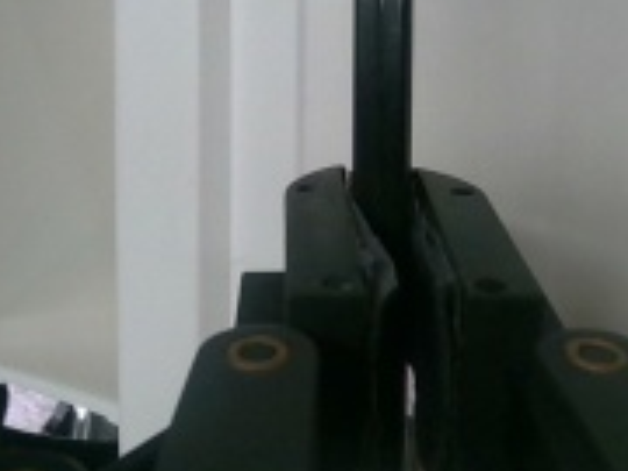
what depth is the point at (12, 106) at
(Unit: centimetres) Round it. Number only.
36
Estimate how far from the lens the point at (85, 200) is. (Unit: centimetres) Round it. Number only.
40
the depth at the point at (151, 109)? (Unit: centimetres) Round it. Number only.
20
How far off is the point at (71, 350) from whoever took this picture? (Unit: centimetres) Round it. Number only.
34
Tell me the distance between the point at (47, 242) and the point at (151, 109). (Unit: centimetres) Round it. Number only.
21
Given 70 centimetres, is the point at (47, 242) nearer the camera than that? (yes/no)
yes
